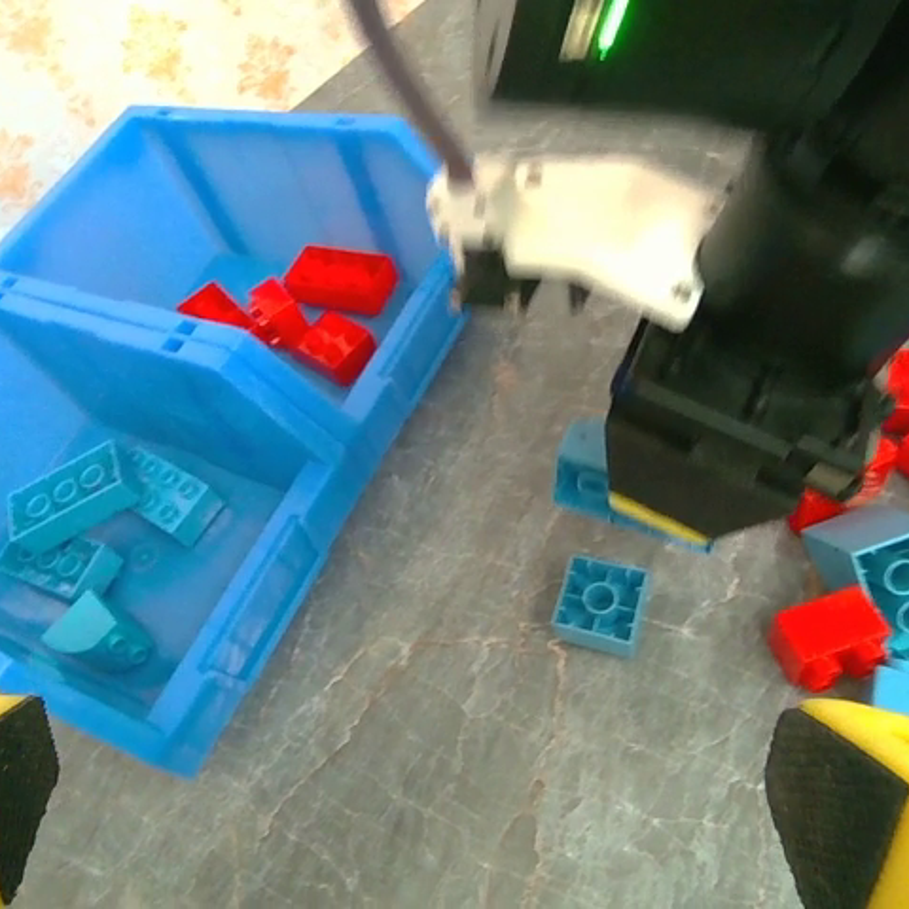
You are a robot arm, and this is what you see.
Left or right: which way must the jaws travel to line up with the red lego at column 355, row 283? Return JSON. Answer: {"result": "left"}
Give me the fingertip distance to the small teal brick at column 93, row 487. In cm, please. Return JSON. Answer: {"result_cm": 33}
How far forward along the gripper's axis does the red lego at column 355, row 283 sit relative to the gripper's fingertips (cm)? Return JSON. Answer: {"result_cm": 37}
